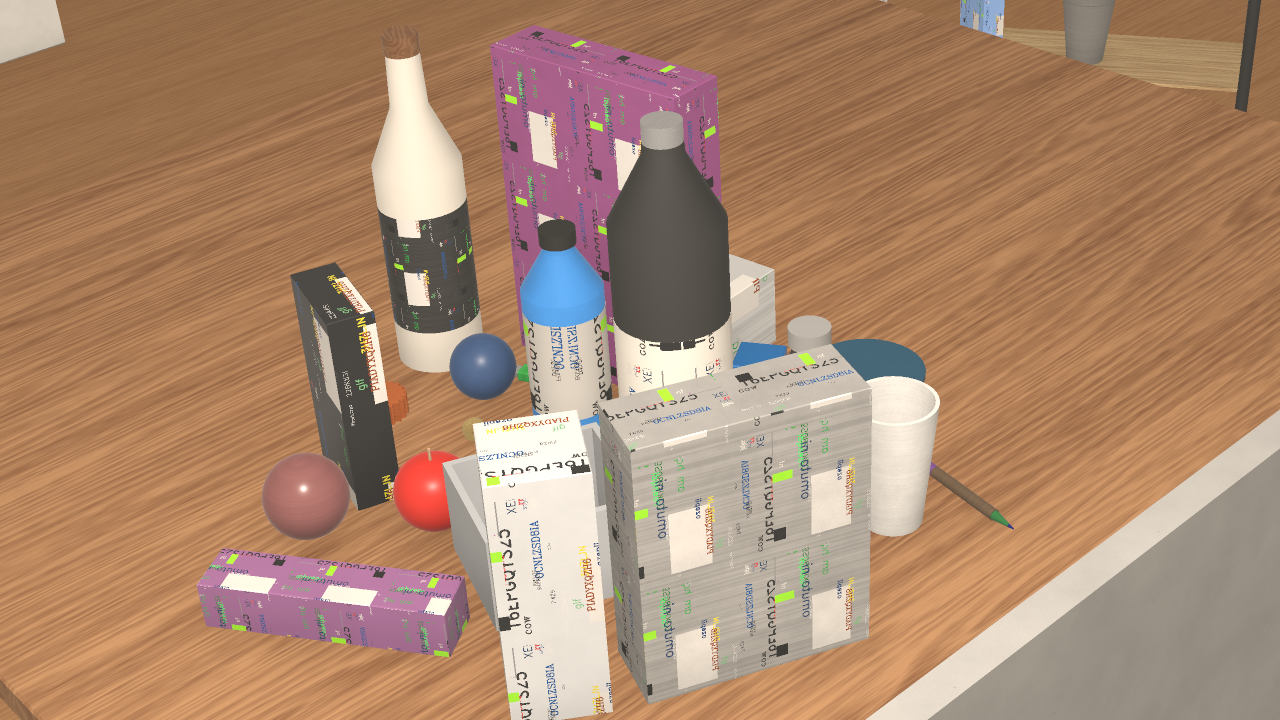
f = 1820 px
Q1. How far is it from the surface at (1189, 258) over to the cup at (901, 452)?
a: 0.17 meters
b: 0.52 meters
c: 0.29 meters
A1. b: 0.52 meters

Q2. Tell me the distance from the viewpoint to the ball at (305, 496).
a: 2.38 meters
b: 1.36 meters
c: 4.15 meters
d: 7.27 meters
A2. b: 1.36 meters

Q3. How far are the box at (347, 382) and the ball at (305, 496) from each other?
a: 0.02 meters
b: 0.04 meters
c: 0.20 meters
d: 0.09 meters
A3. d: 0.09 meters

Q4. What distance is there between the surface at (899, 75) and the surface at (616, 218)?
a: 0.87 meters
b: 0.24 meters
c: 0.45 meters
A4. a: 0.87 meters

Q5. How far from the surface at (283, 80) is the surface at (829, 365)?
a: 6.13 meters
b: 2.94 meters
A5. b: 2.94 meters

